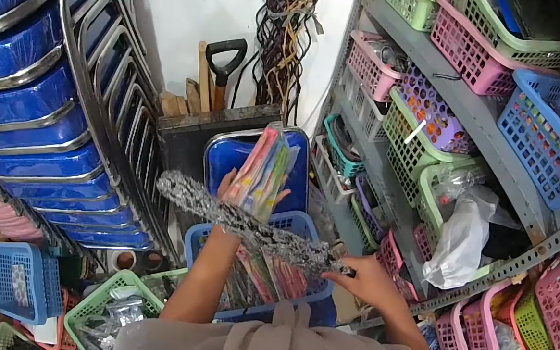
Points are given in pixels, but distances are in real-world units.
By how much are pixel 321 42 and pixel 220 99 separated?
491 mm

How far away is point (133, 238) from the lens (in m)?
0.961

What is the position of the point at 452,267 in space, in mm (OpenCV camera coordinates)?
(352, 204, 515)

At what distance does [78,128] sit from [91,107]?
0.053 meters

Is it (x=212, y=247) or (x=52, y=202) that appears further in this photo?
(x=52, y=202)

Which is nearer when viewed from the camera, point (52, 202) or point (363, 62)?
point (52, 202)

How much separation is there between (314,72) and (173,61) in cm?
60.3

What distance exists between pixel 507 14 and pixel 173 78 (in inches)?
45.78

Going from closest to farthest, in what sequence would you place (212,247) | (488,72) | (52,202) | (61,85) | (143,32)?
(61,85) → (212,247) → (488,72) → (52,202) → (143,32)

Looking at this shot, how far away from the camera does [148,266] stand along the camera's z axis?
119.7cm

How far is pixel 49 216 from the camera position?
0.722m

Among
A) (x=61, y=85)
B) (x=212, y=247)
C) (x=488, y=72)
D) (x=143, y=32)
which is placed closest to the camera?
(x=61, y=85)

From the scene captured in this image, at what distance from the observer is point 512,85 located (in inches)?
21.88

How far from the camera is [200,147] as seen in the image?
1019 mm

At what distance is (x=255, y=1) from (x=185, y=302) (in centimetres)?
91.4

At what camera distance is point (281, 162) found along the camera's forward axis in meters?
0.598

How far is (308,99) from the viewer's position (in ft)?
4.345

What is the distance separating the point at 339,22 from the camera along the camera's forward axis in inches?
39.92

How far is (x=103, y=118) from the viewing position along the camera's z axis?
499mm

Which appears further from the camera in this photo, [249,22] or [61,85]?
[249,22]

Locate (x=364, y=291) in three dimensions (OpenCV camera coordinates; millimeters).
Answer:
(136, 195, 444)

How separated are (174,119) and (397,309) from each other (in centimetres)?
93.8

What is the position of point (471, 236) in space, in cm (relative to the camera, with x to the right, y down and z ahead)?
(40.2, 14.6, 52.1)
